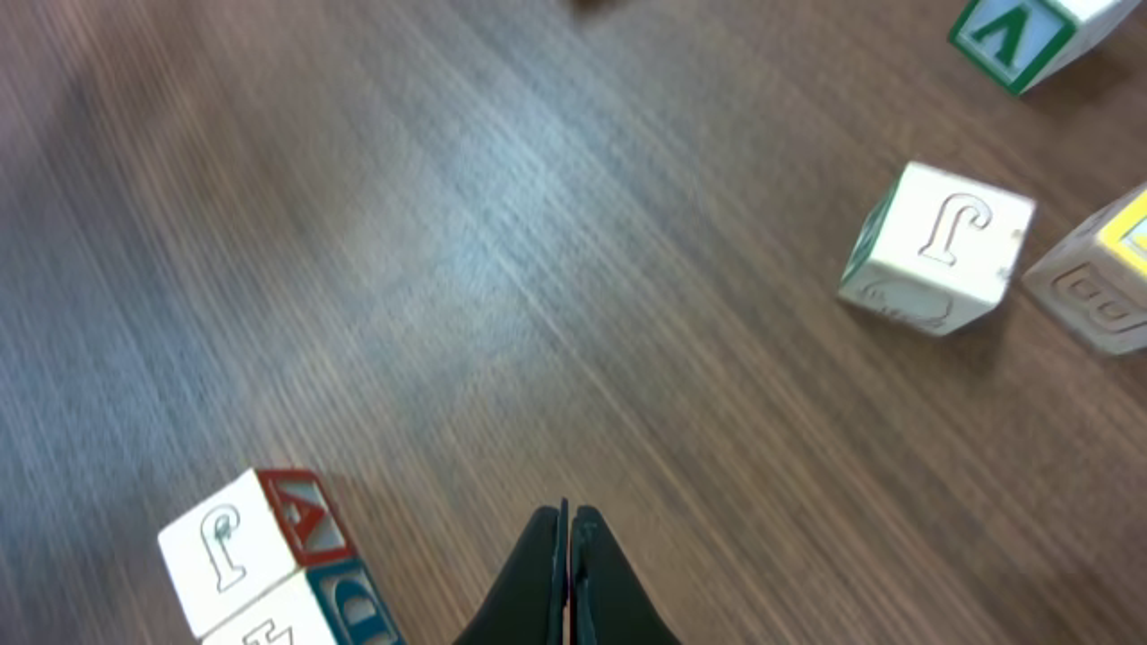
How wide does the hand have to open to take the plain-faced cube at (264, 529)?
A) 0.028 m B) 0.013 m
Answer: A)
